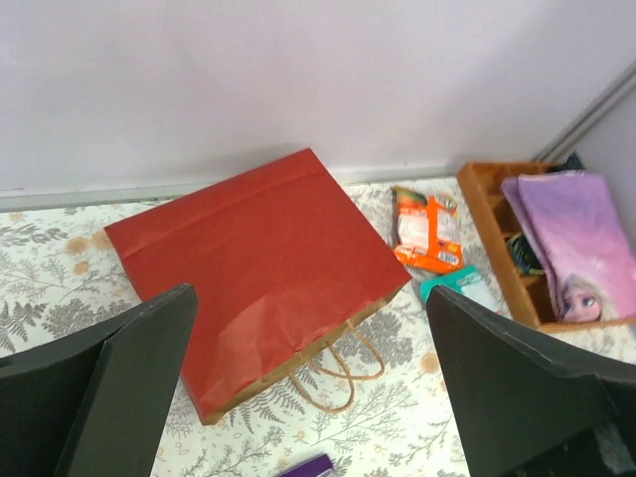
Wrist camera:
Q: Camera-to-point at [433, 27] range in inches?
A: 20.3in
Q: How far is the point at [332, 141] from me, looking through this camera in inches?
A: 26.4in
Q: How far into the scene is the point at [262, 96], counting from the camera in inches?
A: 21.5in
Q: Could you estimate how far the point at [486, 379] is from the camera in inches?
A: 3.9in
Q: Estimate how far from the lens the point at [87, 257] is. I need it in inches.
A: 22.4in
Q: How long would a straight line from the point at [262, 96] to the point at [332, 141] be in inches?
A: 6.4in
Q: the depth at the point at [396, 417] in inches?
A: 21.6in
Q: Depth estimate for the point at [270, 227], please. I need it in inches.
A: 20.2in
